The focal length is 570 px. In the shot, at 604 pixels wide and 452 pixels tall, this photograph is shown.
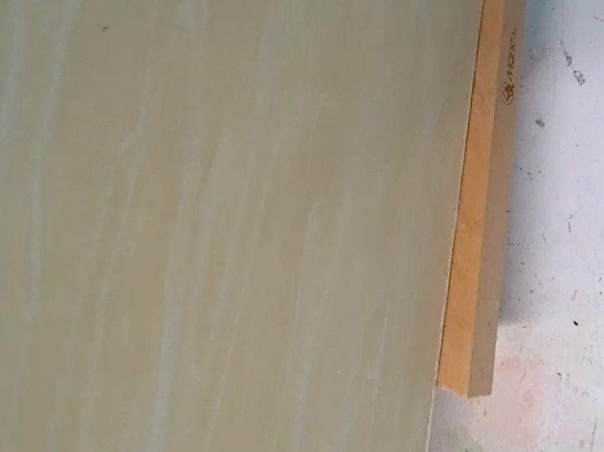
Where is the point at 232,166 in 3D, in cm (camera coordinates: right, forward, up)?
(-1.9, 18.2, 1.7)

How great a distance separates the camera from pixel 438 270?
0.836 feet

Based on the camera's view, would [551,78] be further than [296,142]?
Yes

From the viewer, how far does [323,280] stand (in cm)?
21.1

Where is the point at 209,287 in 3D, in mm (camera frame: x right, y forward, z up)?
(-25, 182, -17)

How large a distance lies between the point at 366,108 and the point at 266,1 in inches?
2.13

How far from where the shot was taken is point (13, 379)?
15.2cm

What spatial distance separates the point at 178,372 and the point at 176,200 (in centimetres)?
4.7

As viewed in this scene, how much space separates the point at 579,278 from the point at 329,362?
0.15 m

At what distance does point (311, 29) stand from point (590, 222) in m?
0.19

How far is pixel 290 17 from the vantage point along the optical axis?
189 millimetres

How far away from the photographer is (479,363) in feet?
0.84

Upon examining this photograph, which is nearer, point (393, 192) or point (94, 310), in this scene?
point (94, 310)

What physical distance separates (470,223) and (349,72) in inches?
3.66

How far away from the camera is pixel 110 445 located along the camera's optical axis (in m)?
0.17

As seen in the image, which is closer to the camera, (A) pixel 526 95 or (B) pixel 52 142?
(B) pixel 52 142

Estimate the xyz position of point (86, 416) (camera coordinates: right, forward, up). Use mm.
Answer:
(-53, 165, -45)

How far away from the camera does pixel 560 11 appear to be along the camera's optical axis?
0.999 feet

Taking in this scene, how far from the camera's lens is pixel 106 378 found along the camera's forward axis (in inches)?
6.56

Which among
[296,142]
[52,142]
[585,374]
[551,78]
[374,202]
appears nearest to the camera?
[52,142]

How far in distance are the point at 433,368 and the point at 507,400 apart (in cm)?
6.7

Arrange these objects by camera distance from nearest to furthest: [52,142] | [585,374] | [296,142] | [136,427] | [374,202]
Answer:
[52,142], [136,427], [296,142], [374,202], [585,374]

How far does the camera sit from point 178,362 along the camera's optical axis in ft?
0.59
